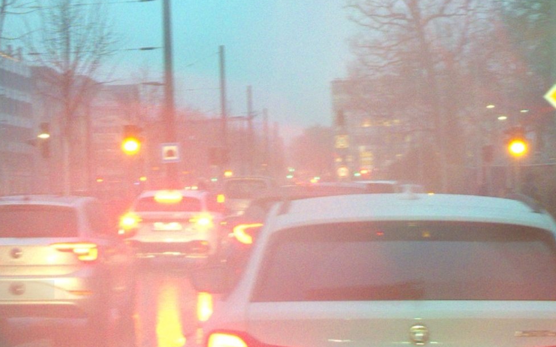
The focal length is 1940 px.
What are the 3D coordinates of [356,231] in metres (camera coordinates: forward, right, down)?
(7.45, 0.30, 0.22)

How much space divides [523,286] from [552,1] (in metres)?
27.9

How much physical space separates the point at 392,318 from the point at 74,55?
36.7 metres

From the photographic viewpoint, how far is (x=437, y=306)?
23.6ft

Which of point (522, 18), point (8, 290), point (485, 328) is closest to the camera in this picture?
point (485, 328)

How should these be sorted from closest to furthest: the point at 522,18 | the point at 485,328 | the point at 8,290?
1. the point at 485,328
2. the point at 8,290
3. the point at 522,18

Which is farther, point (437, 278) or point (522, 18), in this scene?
point (522, 18)

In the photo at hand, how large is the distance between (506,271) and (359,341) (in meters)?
0.60

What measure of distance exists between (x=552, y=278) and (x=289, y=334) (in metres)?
1.00

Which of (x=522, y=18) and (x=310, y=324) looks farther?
(x=522, y=18)

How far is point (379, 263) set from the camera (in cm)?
718

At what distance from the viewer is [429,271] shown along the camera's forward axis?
7.18 m

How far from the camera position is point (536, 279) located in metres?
7.17

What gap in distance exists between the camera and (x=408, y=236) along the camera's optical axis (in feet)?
23.9

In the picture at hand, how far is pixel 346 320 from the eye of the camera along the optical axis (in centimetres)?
716

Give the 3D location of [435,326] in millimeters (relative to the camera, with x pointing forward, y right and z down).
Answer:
(7134, 578, 559)

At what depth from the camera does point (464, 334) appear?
23.4ft

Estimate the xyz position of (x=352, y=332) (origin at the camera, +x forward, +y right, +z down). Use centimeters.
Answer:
(715, 27, 58)

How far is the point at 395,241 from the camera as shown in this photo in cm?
720

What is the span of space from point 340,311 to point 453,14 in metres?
27.9

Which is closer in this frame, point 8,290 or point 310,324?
point 310,324

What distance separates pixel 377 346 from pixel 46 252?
12.5m

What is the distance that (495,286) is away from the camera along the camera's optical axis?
7.17 m
